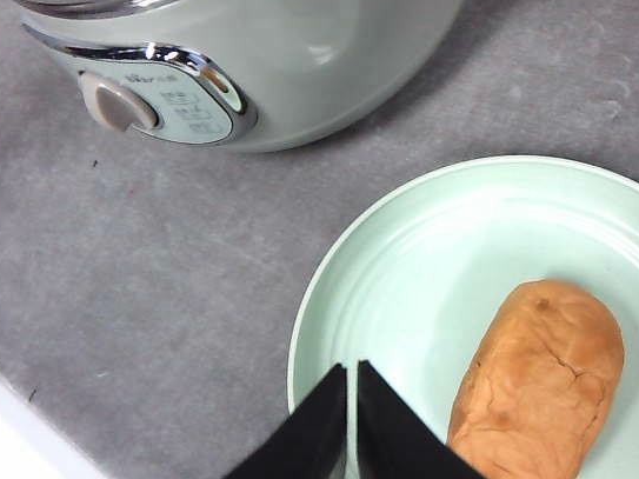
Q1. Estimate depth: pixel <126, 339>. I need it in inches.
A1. The depth is 12.9 inches.

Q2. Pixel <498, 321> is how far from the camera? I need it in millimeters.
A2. I'd estimate 213 millimeters.

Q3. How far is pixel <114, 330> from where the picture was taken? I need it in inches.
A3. 13.1 inches, roughly.

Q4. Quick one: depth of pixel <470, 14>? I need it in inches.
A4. The depth is 12.4 inches.

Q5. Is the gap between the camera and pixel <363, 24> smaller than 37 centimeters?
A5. yes

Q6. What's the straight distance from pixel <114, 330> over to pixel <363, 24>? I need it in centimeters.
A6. Best guess: 23.0 centimeters.

